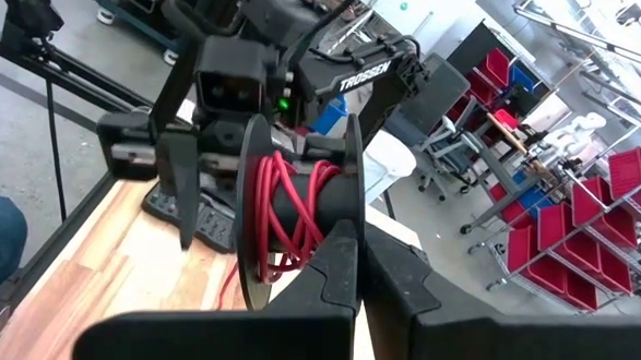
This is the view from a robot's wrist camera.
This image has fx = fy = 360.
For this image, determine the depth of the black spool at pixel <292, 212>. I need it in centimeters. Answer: 12.1 centimetres
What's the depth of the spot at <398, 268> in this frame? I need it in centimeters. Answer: 7.4 centimetres
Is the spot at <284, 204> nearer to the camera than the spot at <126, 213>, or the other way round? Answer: the spot at <284, 204>
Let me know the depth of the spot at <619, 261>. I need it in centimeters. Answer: 302.1 centimetres
